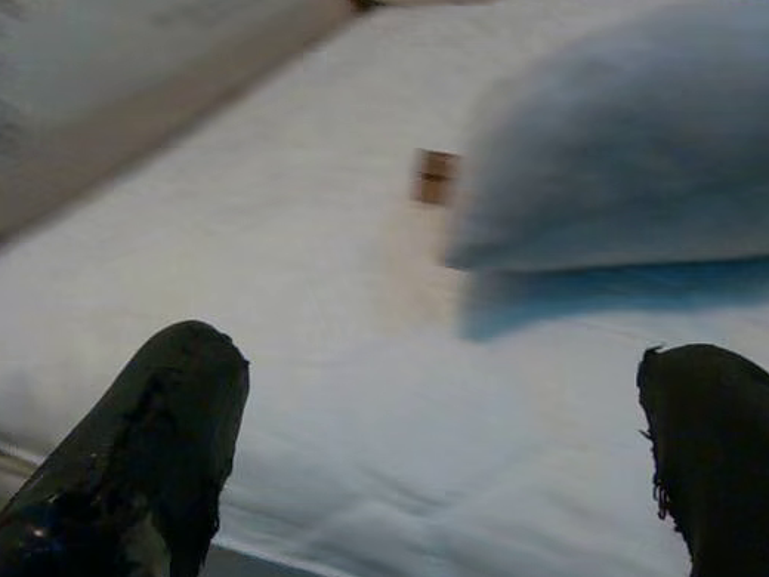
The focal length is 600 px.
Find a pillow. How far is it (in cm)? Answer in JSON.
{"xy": [695, 132], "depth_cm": 32.2}
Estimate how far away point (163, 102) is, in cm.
79.9
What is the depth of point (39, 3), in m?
0.66
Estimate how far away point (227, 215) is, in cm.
60.1
